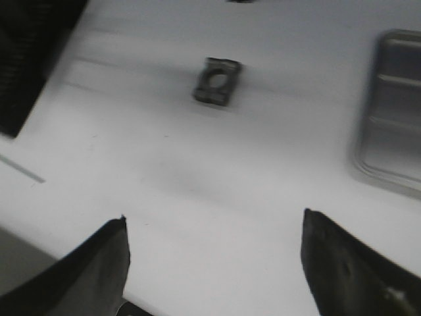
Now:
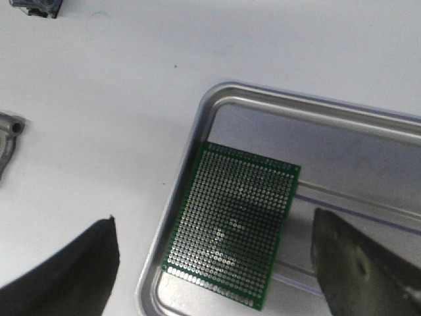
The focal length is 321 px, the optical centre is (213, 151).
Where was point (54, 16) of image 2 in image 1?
[251, 2]
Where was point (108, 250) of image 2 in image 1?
on the gripper
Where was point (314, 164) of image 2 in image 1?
out of view
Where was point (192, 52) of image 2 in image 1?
[360, 17]
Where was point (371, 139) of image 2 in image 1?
out of view
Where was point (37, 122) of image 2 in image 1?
[251, 65]
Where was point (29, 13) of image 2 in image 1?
[234, 1]
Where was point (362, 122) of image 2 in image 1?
out of view
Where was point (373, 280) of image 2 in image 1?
on the gripper
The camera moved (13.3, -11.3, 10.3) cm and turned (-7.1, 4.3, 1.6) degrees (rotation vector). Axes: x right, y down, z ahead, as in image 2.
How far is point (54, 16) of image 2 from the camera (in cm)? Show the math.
Match in image 1: (251, 2)
Lens distortion: small
Without the rotation = (251, 2) rotated by (7.1, -4.3, -1.6) degrees = (223, -49)
Shift in x = 223 − 54 = 169 px
Pixels from centre = 223 − 213 = 10 px
Depth = (focal length × move right − pixels from centre × move ahead) / shift = (321 × 13.3 − 10 × 10.3) / 169 = (4269.3 − 103) / 169 = 4166.3 / 169 = 24.7 cm
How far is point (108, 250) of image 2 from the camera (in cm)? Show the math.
Match in image 1: it moves with the camera, so can't triangulate
Depth by eye ≈ 10.6 cm
